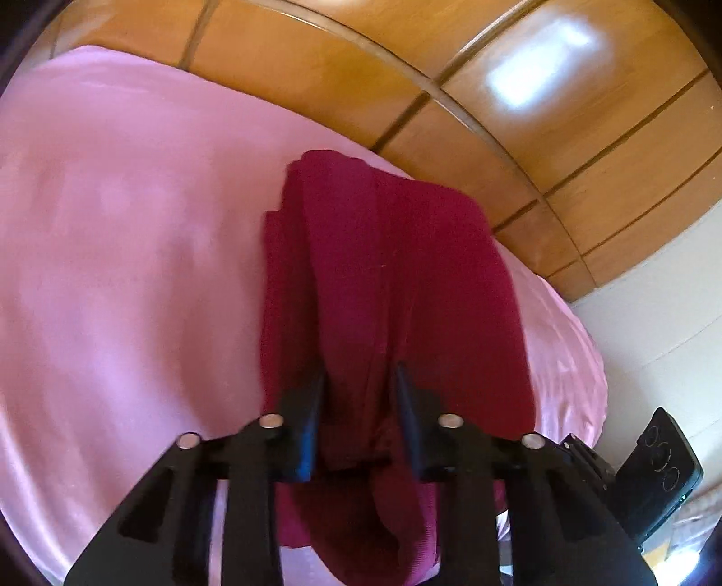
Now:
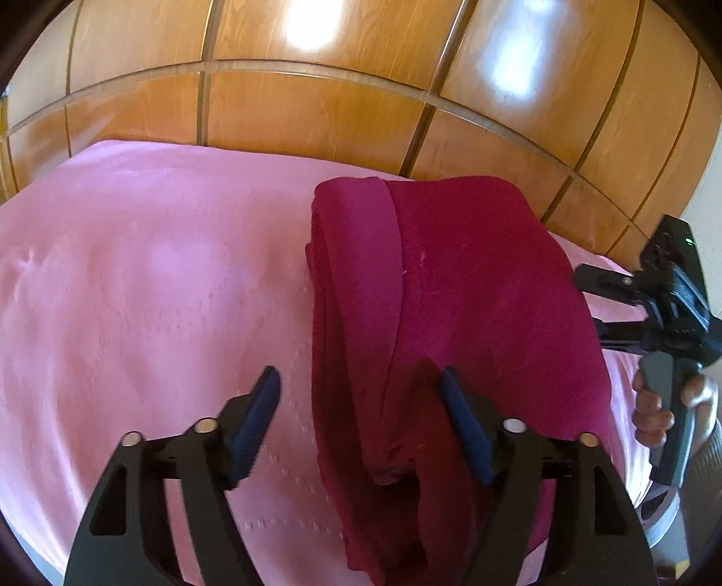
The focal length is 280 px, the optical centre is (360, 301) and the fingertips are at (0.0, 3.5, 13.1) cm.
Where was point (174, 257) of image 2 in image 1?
[126, 197]
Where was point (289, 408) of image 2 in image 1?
[223, 389]
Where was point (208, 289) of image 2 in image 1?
[157, 242]
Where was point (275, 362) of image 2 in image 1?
[216, 337]
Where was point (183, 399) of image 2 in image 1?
[120, 367]
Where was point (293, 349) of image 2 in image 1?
[236, 325]
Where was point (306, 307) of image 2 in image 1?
[254, 280]
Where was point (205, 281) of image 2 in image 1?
[154, 231]
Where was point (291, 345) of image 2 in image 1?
[234, 320]
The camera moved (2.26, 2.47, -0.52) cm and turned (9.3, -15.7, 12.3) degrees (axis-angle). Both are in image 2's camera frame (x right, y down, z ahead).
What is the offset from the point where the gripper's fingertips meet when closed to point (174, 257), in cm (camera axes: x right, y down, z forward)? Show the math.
In image 1: (126, 197)
Lens distortion: too large to triangulate
Depth by eye: about 22.8 cm
Right of the camera: about -18.3 cm
Down from the camera: about -4.4 cm
Offset = (right, down, depth) - fingertips = (-18.3, -4.4, 22.8) - (0.0, 3.5, 13.1) = (-18.3, -7.9, 9.7) cm
Would the fingertips close on that exact spot? no
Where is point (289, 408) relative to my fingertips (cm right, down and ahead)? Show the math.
In image 1: (223, 389)
Lens distortion: too large to triangulate
Depth by eye: about 17.7 cm
Right of the camera: about -4.9 cm
Down from the camera: about 7.3 cm
Offset = (right, down, depth) - fingertips = (-4.9, 7.3, 17.7) - (0.0, 3.5, 13.1) = (-4.9, 3.8, 4.6) cm
Would the fingertips close on that exact spot? no
